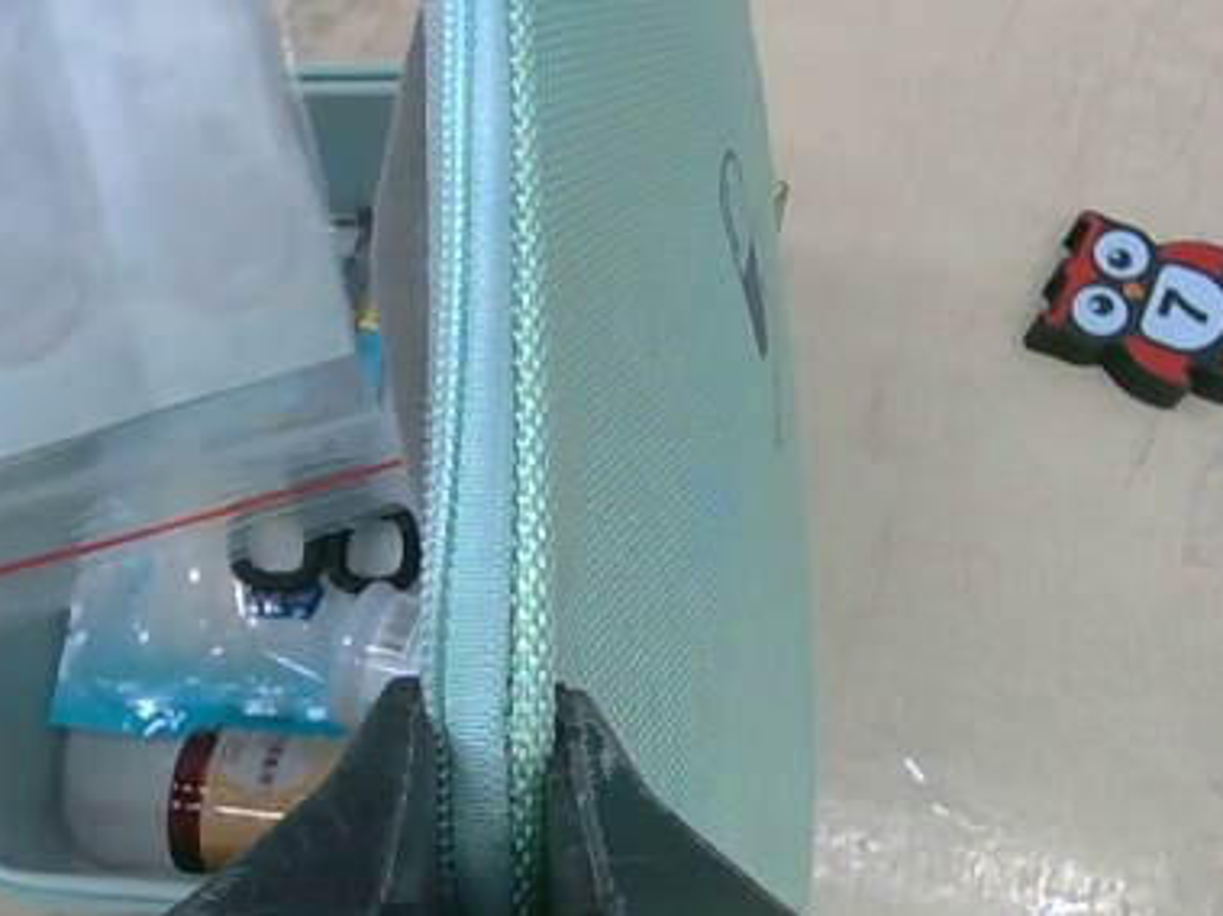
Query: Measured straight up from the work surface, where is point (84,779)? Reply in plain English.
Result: Its height is 1.6cm.
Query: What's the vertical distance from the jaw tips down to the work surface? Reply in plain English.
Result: The drop is 26.1cm.
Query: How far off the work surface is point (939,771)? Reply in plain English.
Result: Its height is 0.0cm.
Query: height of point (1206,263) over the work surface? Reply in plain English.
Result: It's 1.8cm up.
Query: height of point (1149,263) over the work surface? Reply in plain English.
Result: Its height is 1.9cm.
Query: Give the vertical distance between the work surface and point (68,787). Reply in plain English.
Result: It's 1.9cm up.
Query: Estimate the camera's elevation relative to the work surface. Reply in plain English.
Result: It's 40.8cm up.
